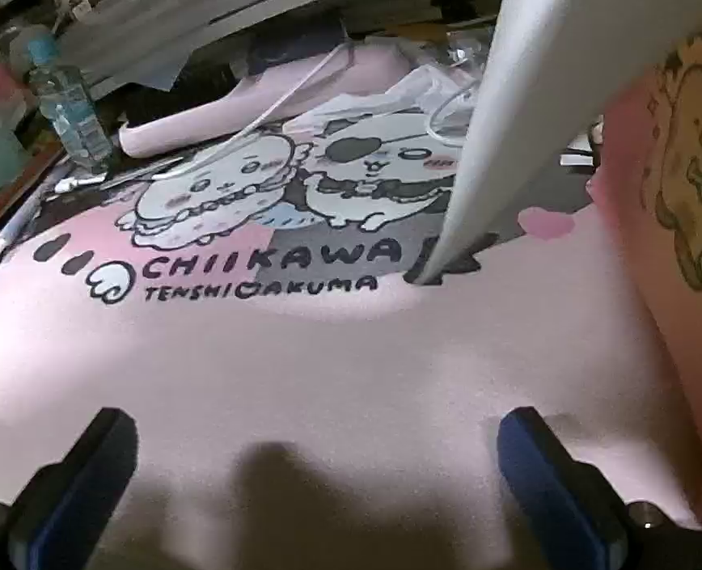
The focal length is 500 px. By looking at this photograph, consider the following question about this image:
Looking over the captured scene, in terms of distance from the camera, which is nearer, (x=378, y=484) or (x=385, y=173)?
(x=378, y=484)

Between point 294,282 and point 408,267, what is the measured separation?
4.4cm

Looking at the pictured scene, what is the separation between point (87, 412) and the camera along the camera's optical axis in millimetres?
166

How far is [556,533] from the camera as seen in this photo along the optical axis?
0.269 feet

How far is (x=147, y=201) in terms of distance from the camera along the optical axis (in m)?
0.27

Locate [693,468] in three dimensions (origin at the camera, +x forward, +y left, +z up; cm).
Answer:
(10.1, -9.0, -4.8)

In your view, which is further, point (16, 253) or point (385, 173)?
point (16, 253)

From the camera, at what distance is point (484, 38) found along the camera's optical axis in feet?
0.94

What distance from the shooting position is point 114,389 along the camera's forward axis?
17.1 cm

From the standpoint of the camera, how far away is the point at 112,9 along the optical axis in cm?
32.0

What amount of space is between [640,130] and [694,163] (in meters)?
0.04

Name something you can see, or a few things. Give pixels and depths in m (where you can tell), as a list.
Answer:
- white cable (300, 84)
- water bottle (65, 99)
- pink Chiikawa mat (238, 358): 0.169 m

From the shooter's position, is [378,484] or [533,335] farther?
[533,335]

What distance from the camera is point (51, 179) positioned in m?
0.32

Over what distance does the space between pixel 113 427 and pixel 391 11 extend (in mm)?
345

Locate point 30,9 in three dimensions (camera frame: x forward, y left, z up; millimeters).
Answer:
(470, 411, 359)

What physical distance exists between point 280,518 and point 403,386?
5.3 centimetres

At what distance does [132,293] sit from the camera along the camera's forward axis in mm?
211
